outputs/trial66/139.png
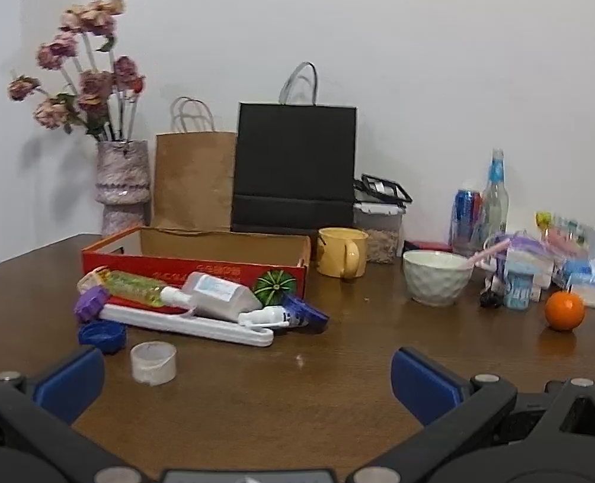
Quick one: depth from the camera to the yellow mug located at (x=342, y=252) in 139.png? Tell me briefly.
About 790 millimeters.
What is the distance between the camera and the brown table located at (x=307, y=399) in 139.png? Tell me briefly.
That's 392 millimeters.
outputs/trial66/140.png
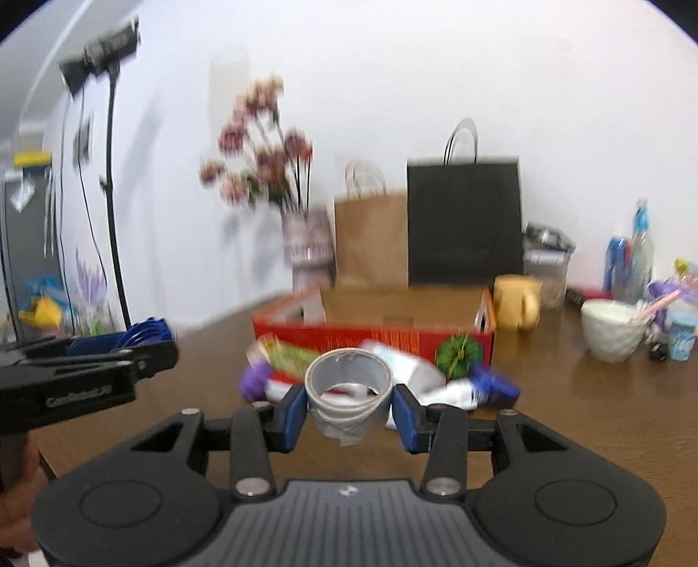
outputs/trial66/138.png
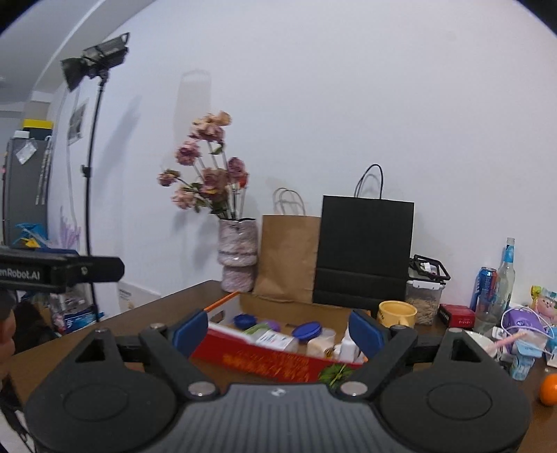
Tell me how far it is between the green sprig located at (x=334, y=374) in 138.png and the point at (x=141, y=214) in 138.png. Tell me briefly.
It comes to 1165 millimeters.
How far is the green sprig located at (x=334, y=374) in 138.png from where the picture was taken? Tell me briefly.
I'd say 357 millimeters.
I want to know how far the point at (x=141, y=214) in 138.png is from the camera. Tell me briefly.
I'd estimate 1148 millimeters.
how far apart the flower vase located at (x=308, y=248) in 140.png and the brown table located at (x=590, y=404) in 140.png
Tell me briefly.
Approximately 692 millimeters.
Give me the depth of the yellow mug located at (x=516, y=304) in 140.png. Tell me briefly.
Approximately 518 millimeters.
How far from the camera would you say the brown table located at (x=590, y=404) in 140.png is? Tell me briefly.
Its depth is about 286 millimeters.
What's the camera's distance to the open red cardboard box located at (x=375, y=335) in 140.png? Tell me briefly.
About 394 millimeters.
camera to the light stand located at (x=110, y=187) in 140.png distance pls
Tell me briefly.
That's 761 millimeters.
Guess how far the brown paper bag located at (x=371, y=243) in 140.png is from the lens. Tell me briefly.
Its depth is about 781 millimeters.
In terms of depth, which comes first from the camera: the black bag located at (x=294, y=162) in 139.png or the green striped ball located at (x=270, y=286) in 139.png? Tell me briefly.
Should be the green striped ball.
